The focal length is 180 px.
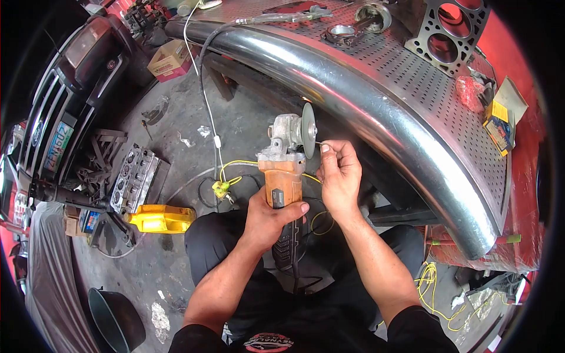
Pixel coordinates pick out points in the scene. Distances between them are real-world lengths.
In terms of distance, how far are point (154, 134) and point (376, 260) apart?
4.642 feet

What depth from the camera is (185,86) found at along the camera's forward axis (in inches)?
43.43

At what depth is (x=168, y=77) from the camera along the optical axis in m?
1.15

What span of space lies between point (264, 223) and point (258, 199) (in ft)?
0.15

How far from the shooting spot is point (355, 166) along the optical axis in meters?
0.26

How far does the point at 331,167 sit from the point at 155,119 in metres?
1.34

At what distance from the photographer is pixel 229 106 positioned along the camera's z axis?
96.3cm

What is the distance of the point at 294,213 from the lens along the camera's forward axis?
0.860ft

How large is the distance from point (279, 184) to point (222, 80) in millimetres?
973

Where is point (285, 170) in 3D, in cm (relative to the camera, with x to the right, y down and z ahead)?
(1.3, -1.7, 25.3)

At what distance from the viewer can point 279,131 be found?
246mm

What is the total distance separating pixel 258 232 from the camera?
0.27 meters

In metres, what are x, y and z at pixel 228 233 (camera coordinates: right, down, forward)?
(-0.098, 0.103, 0.350)

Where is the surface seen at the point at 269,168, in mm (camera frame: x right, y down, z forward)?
(-9, -20, 262)

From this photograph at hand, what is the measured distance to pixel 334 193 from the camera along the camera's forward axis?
265 millimetres

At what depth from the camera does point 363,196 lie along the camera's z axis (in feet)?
2.33

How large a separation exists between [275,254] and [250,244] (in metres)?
0.07

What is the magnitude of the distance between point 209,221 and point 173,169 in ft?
2.54
